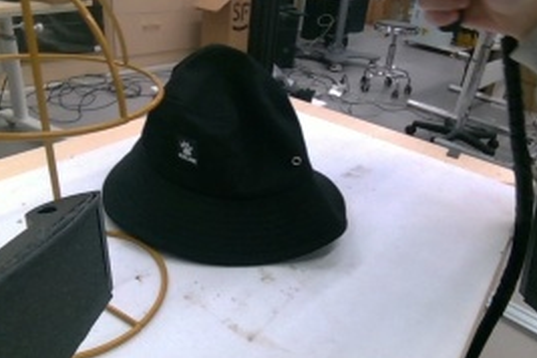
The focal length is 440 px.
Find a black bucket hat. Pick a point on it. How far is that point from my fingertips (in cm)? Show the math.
Where the fingertips would meet: at (308, 216), depth ≈ 11.4 cm
Black bucket hat: at (222, 161), depth ≈ 43.8 cm
Forward = object depth − fingertip depth = 43.8 − 11.4 = 32.4 cm
Right of the fingertips ≈ -5.9 cm
Down from the fingertips ≈ -3.3 cm
Total distance = √(forward² + right² + down²) = √(32.4² + (-5.9)² + (-3.3)²) = 33.1 cm
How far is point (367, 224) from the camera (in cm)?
51.9
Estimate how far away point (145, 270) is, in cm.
40.7
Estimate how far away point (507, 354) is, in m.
1.255
